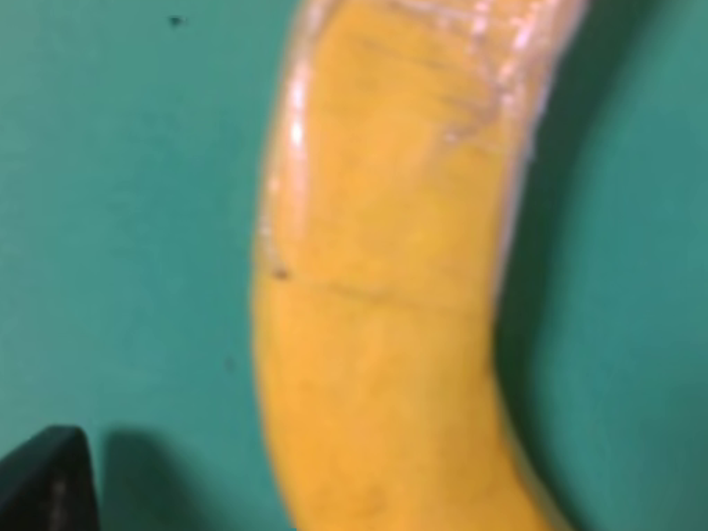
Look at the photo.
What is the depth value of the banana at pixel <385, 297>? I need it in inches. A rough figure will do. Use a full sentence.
Seen from the camera, the banana at pixel <385, 297> lies at a depth of 4 inches.

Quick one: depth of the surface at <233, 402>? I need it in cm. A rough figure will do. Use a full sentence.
The distance from the camera to the surface at <233, 402> is 13 centimetres.

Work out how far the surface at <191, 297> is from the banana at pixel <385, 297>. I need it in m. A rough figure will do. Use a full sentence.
The distance from the surface at <191, 297> to the banana at pixel <385, 297> is 0.04 metres.

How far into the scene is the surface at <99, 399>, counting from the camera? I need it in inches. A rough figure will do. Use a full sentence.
The estimated depth of the surface at <99, 399> from the camera is 5 inches.

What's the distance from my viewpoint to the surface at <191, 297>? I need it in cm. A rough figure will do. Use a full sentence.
The surface at <191, 297> sits 13 centimetres from the camera.

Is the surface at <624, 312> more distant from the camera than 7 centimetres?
Yes.

